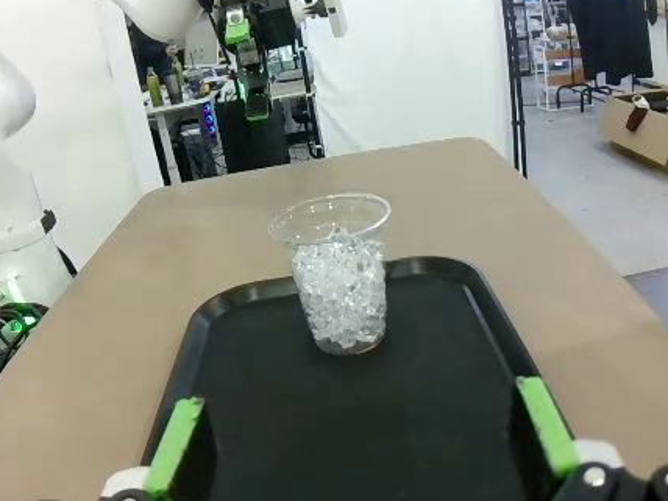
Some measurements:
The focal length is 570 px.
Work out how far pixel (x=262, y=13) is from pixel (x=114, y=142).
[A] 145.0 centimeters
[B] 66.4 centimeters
A
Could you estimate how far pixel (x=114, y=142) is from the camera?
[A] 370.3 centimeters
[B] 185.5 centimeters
B
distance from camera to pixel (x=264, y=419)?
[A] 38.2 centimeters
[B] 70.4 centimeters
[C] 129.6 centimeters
A
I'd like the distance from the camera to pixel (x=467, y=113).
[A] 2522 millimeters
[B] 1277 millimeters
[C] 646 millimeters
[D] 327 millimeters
A
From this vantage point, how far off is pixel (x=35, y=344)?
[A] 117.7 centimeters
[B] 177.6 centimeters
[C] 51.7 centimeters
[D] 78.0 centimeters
C
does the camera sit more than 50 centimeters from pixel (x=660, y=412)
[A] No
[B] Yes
A
